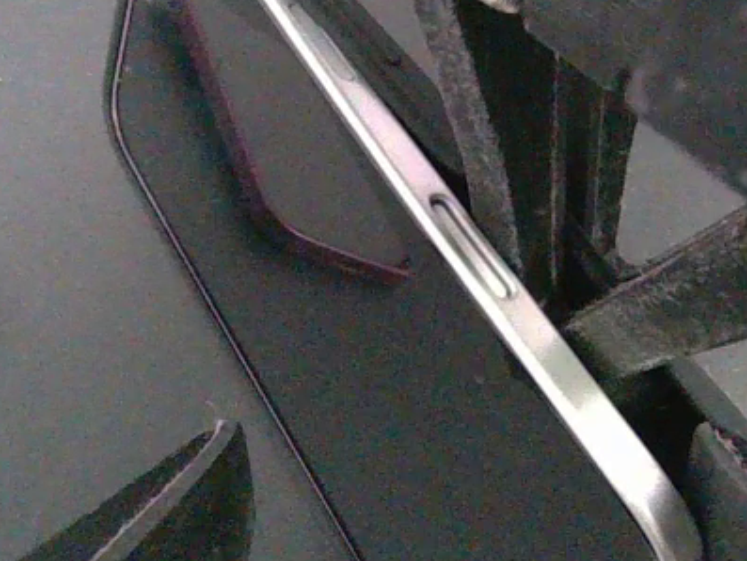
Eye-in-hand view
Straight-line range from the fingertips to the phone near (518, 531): 0.016 m.
